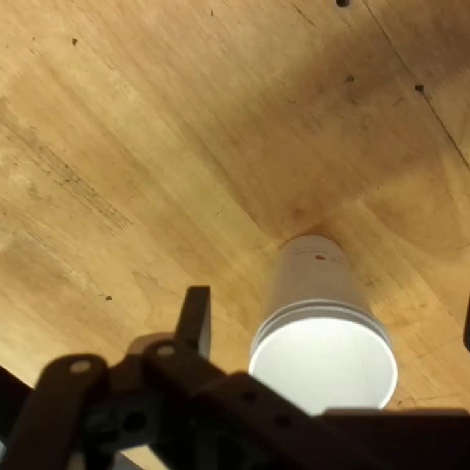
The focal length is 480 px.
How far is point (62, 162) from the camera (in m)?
0.367
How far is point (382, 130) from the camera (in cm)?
34.0
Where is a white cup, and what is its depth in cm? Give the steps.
Location: (322, 354)
Opposite edges: (267, 310), (390, 348)
Span in pixels = √((390 - 267)² + (348 - 310)²) = 129 px
True span ≈ 7.5 cm
Distance from the camera = focal length × true span / span in pixels = 480 × 7.5 / 129 = 27.9 cm
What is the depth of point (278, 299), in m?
0.303
